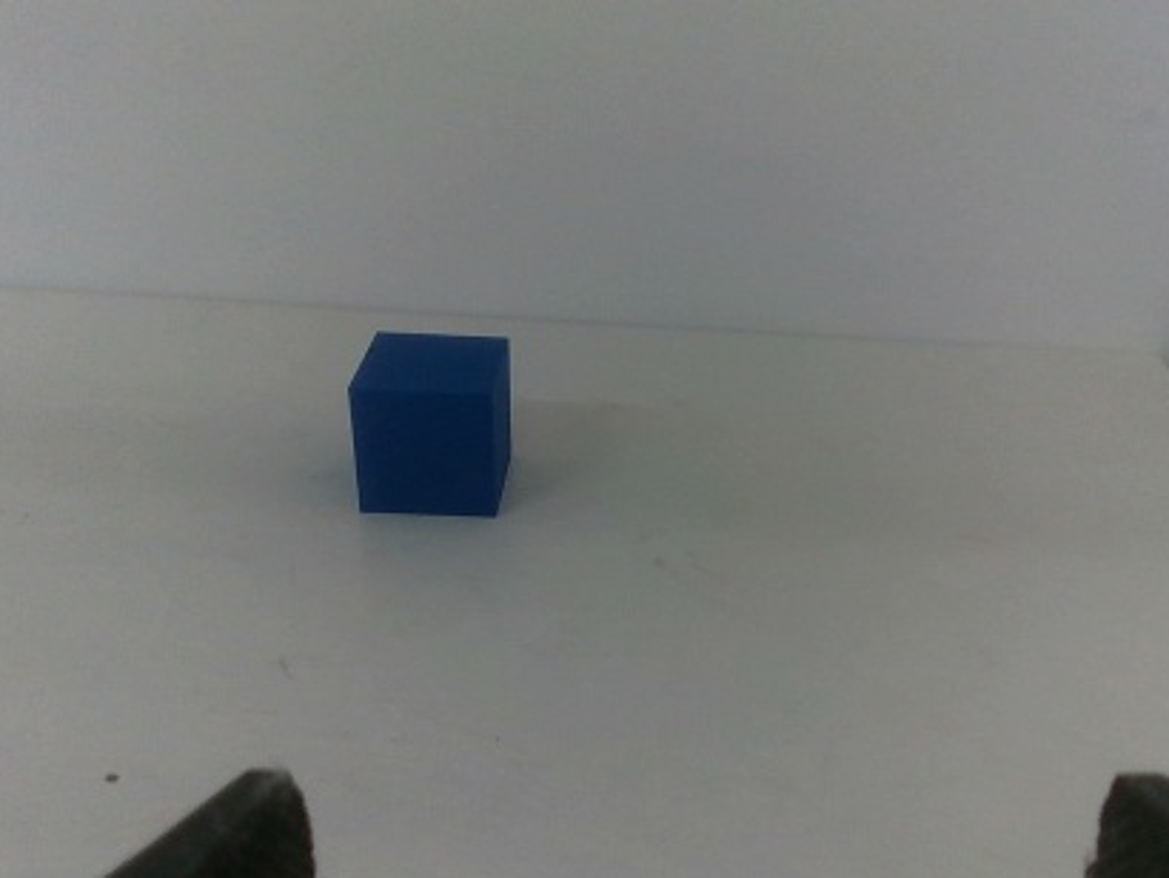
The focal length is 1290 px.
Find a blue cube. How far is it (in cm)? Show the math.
Position in the image: (429, 386)
Endpoints: (429, 334), (429, 511)
Span in pixels = 511 - 334 = 177 px
True span ≈ 6.7 cm
Depth = focal length × true span / span in pixels = 1290 × 6.7 / 177 = 48.8 cm
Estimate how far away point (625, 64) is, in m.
0.59
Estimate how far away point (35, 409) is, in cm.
53.9
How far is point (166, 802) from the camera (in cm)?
33.9
